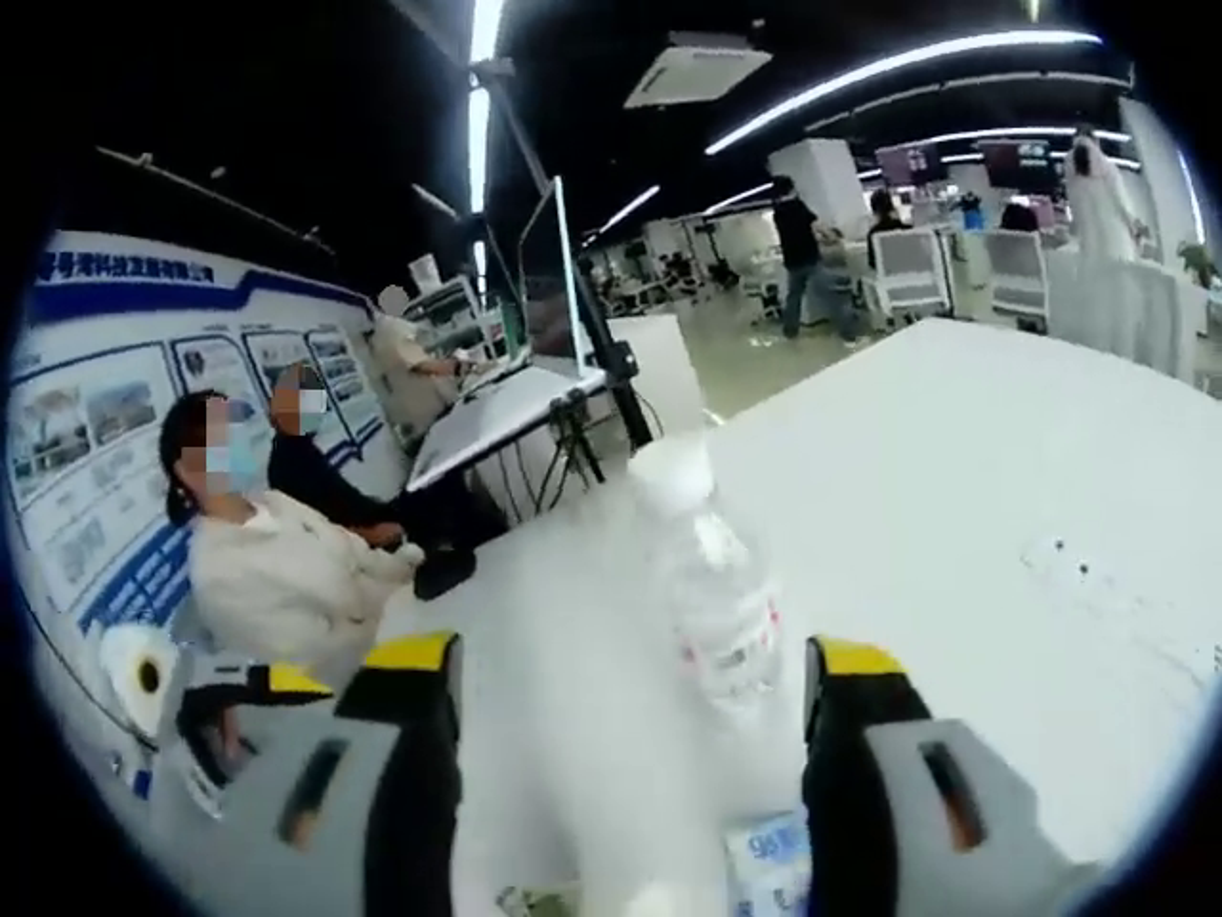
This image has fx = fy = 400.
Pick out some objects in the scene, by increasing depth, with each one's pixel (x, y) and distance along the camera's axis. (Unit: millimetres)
1. clear plastic bottle: [716, 587], 157 mm
2. white desk: [508, 409], 505 mm
3. black monitor: [552, 329], 529 mm
4. white office chair: [911, 281], 1907 mm
5. white office chair: [762, 281], 4105 mm

